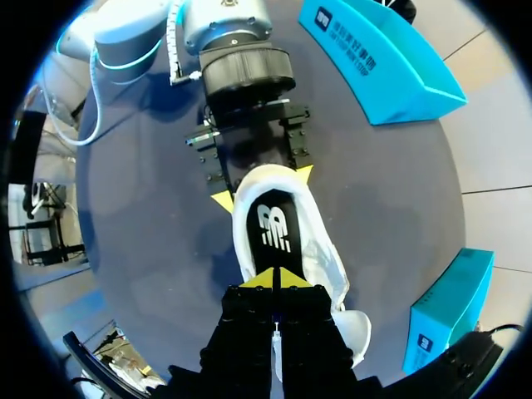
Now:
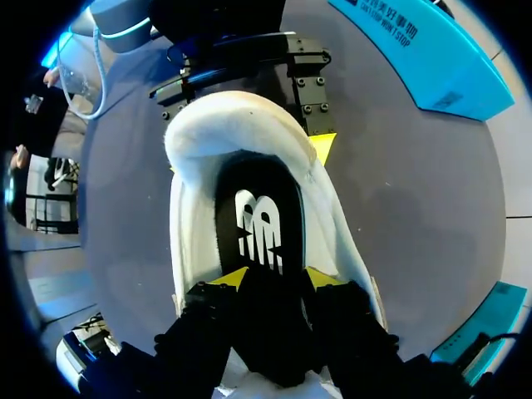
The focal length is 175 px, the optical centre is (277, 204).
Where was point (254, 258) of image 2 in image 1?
[272, 244]
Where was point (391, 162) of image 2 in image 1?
[350, 170]
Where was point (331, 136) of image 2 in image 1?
[310, 167]
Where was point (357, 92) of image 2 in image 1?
[325, 119]
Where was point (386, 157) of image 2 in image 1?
[346, 167]
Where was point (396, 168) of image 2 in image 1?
[354, 174]
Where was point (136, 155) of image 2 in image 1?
[148, 180]
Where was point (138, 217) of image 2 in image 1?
[161, 233]
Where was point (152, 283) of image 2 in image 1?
[181, 286]
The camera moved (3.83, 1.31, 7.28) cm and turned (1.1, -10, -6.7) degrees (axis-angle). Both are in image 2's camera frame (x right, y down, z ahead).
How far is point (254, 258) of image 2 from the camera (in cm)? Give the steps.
Match in image 1: (272, 244)
Lens distortion: small
With the camera's turn undone = (272, 244) rotated by (-1.1, 10, 6.7) degrees = (298, 249)
Disparity in x = 298 - 254 = 44 px
Pixels from centre = 298 - 277 = 21 px
Depth = (focal length * move right - pixels from centre * move ahead) / disparity = (175 * 3.83 - 21 * 7.28) / 44 = (670.25 - 152.88) / 44 = 517.37 / 44 = 11.8 cm
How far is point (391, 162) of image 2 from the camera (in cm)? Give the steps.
Match in image 1: (350, 170)
Lens distortion: too large to triangulate
Depth ~ 15.4 cm
